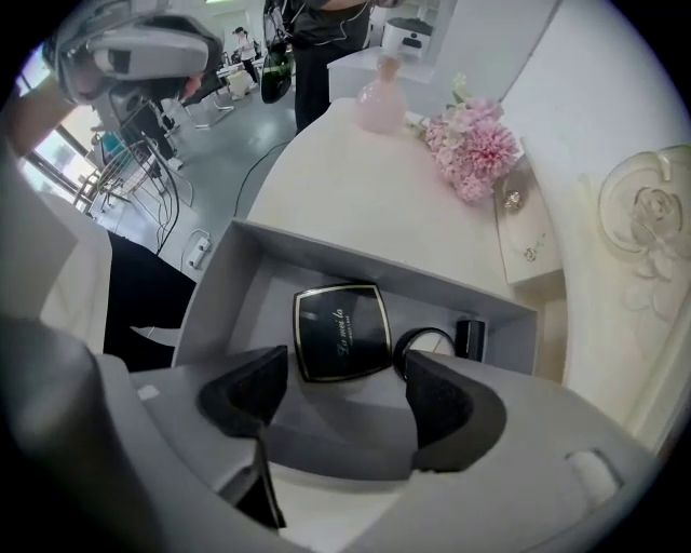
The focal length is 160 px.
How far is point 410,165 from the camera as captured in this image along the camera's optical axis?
0.583ft

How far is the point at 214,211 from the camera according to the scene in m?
0.957

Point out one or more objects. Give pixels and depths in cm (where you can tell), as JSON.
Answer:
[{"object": "open grey box", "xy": [224, 294], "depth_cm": 9.9}, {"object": "narrow cream ledge", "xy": [526, 233]}, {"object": "pink bottle", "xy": [383, 99]}, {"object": "square black compact", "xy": [341, 331], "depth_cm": 10.4}, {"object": "white vanity table", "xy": [355, 194], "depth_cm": 16.2}, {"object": "round compact", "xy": [427, 349]}]

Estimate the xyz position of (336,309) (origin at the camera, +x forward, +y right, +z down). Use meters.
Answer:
(0.107, -0.006, 0.025)

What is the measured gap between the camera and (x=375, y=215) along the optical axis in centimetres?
15.6

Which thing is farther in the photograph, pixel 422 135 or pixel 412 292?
pixel 422 135

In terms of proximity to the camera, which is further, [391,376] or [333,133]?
[333,133]

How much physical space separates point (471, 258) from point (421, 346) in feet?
0.350

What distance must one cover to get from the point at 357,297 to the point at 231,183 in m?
1.450

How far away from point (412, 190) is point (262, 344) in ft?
0.703

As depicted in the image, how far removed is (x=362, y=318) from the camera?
107 mm

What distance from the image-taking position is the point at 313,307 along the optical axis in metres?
0.108

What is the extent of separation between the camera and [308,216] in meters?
0.154

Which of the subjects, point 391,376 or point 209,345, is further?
point 391,376

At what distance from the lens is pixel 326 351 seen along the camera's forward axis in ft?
0.329

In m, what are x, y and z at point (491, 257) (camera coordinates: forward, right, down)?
(0.149, 0.167, -0.017)

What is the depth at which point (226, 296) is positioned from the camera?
0.102 meters

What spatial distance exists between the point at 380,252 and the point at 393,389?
0.387 feet
